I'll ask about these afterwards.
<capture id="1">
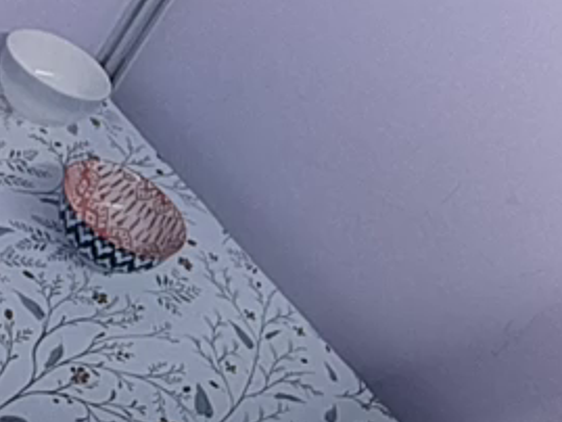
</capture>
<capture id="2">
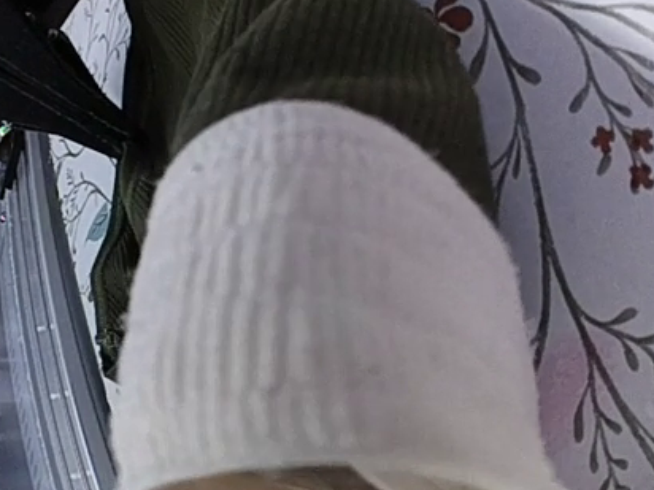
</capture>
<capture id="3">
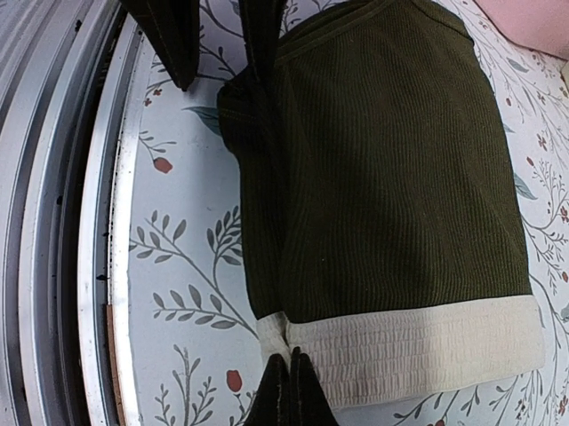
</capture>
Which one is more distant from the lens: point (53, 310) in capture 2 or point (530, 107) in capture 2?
point (53, 310) in capture 2
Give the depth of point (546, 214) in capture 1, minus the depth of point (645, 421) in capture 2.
0.593m
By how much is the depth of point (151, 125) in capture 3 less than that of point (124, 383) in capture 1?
0.391m
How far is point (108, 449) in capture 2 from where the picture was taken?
0.232m
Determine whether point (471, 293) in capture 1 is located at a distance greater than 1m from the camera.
no
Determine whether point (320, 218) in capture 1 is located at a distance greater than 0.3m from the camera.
yes
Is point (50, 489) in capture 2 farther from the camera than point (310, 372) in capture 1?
no
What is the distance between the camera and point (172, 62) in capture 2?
0.165m
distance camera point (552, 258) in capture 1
0.656m
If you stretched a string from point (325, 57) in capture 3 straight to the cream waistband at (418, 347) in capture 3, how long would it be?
0.137m
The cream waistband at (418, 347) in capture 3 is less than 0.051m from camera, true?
no
